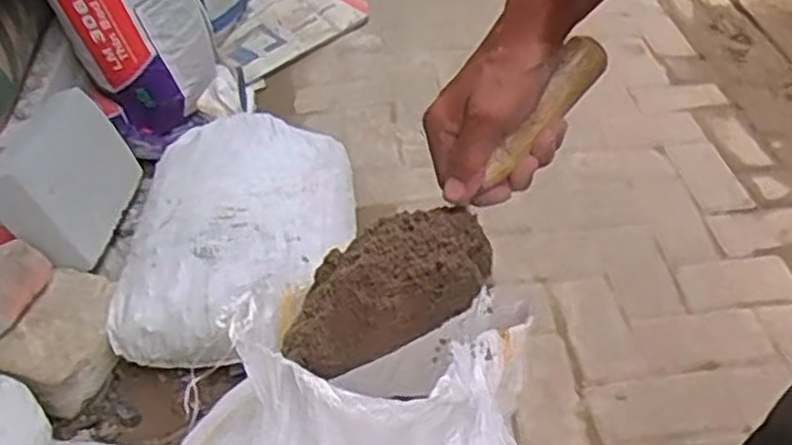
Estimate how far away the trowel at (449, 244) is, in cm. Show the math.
Edges: (280, 351), (608, 60)
Real size ≈ 28.2 cm
Apparent size = √((608 - 280)² + (351 - 60)²) = 438 px
Focal length ≈ 760 px
Distance from the camera = focal length · real size / apparent size = 760 · 28.2 / 438 = 48.9 cm
